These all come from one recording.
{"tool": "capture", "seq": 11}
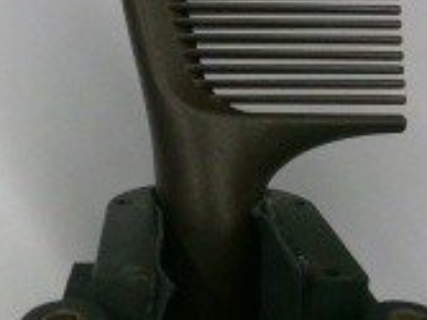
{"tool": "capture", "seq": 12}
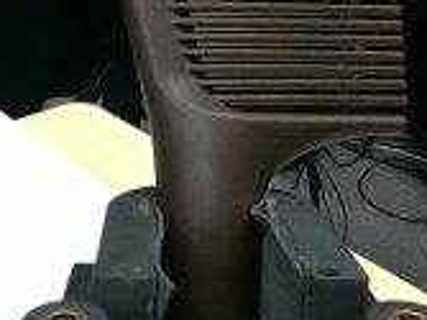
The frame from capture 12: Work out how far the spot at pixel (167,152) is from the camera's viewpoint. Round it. 9 centimeters
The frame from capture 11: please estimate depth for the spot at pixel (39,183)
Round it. 15 centimeters
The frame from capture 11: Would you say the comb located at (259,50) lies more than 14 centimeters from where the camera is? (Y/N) N
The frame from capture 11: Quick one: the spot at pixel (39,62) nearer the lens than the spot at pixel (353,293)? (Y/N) N
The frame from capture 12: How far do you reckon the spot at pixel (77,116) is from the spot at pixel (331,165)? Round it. 133 centimeters
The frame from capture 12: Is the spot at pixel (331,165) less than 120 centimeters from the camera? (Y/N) N
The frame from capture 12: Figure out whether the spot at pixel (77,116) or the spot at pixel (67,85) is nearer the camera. the spot at pixel (77,116)
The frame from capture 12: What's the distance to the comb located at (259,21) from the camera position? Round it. 9 centimeters
